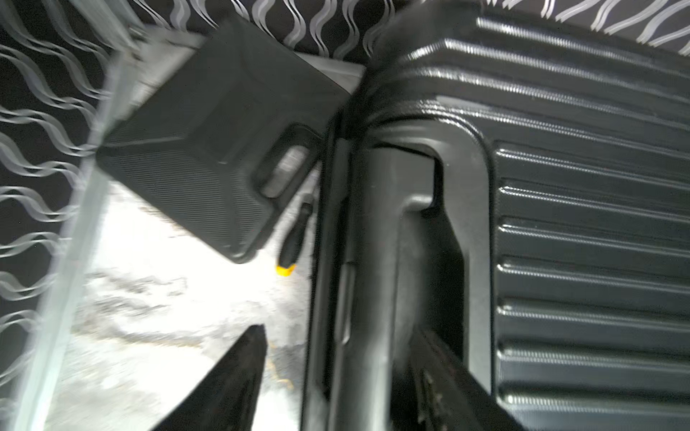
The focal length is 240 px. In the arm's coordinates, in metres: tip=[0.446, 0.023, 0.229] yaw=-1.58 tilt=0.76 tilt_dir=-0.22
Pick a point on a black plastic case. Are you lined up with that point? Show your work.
Black plastic case: at (535, 259)
Going straight down, the gripper lands at: (308, 299)
Offset right in the image ~ 0.107 m
Offset up in the image ~ 0.032 m
Image right, in the arm's axes = (cos(yaw), sin(yaw)) = (cos(-1.58), sin(-1.58)) = (-0.009, -1.000)
Image up, in the arm's axes = (-sin(yaw), cos(yaw)) = (1.000, -0.009)
Move = offset right * image right + offset up * image up = 0.107 * (-0.009, -1.000) + 0.032 * (1.000, -0.009) = (0.031, -0.107) m
New position = tip + move = (0.446, 0.023) + (0.031, -0.107) = (0.477, -0.084) m
Distance to move = sqrt(0.031**2 + (-0.107)**2) = 0.111 m
Lined up (within 0.02 m)? 0.111 >= 0.02, so no
